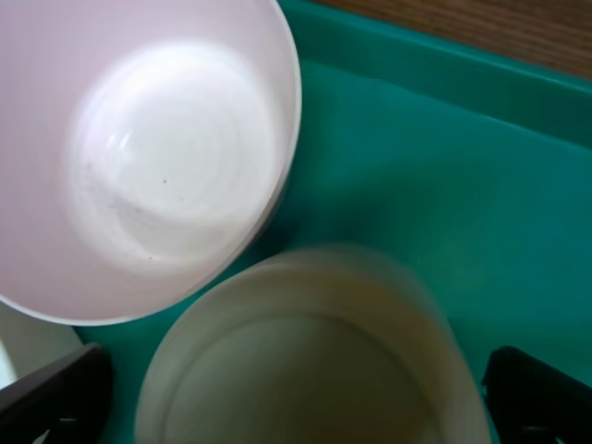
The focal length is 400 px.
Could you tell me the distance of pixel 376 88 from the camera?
0.495 feet

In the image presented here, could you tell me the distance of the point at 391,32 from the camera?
138 millimetres

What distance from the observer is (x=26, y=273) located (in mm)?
124

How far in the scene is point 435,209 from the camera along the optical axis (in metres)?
0.14

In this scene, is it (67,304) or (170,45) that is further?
(170,45)

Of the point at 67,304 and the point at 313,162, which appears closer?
the point at 67,304

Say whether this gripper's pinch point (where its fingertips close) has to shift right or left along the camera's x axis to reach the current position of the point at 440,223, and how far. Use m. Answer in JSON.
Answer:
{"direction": "right", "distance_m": 0.051}

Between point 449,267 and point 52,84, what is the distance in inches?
6.19

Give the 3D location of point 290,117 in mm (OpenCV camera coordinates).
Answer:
(-1, -28, 107)

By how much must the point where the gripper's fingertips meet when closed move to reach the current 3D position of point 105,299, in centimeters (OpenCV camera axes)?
(-5.8, -1.1, 2.7)

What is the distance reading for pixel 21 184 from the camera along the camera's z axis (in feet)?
0.46

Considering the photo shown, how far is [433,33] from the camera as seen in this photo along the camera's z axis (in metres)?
0.15

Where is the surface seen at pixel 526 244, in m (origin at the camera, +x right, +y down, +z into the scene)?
(0.079, 0.008, 0.135)

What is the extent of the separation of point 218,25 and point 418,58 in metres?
0.07

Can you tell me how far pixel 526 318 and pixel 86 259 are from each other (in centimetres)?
15.1

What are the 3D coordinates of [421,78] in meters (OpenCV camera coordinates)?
(0.045, -0.052, 0.144)

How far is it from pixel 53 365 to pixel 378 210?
0.354 feet

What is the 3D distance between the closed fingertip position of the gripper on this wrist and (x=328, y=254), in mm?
56

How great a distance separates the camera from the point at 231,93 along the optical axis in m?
0.15

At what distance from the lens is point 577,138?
5.32 inches

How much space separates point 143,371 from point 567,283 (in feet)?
0.51

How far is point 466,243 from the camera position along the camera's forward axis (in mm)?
139

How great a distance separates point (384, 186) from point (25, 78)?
0.437 ft

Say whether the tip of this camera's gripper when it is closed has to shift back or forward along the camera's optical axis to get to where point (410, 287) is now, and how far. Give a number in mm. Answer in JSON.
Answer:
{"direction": "forward", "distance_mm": 43}

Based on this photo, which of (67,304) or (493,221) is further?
(493,221)
